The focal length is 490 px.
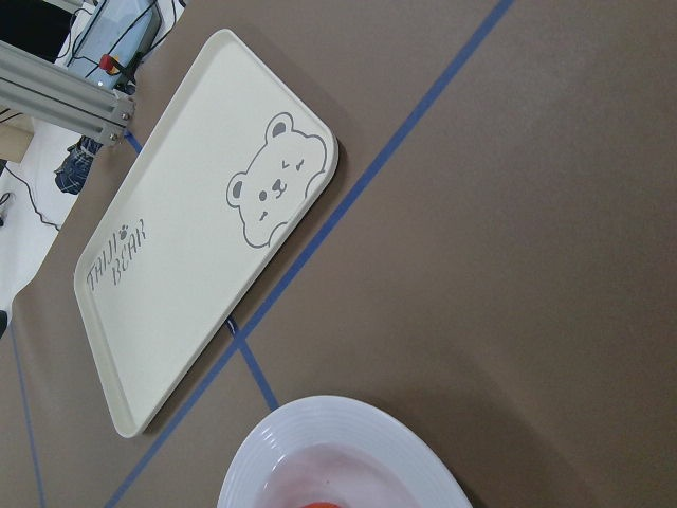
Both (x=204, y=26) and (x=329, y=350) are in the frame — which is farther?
(x=204, y=26)

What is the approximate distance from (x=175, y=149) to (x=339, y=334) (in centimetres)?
32.0

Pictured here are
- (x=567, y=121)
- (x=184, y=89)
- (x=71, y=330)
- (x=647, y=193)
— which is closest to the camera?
(x=647, y=193)

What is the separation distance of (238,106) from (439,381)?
337 mm

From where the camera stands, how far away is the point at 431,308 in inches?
12.65

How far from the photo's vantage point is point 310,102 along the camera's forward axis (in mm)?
430

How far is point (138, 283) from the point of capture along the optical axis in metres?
0.55

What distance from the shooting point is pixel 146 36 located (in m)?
0.86

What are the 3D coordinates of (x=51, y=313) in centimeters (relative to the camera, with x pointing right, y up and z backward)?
(-40.6, -8.6, -68.8)

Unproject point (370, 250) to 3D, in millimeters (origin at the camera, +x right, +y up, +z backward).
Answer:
(23, 2, -360)

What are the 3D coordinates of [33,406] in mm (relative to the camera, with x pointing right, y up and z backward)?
(-422, -213, -672)

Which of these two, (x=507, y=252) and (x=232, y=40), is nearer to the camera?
(x=507, y=252)

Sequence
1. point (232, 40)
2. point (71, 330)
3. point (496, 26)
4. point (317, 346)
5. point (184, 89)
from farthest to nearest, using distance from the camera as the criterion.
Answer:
point (71, 330), point (184, 89), point (232, 40), point (317, 346), point (496, 26)

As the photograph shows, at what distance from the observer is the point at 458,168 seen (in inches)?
12.88

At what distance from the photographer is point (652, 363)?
0.24 m

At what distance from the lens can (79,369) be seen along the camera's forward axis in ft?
2.00

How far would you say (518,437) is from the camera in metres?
0.27

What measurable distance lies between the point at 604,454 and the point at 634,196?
13.4 centimetres

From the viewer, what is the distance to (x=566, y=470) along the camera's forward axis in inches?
10.08

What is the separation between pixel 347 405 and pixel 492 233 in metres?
0.14

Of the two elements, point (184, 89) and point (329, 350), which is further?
point (184, 89)

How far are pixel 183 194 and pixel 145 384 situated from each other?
0.20 metres

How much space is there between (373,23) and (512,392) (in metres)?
0.30
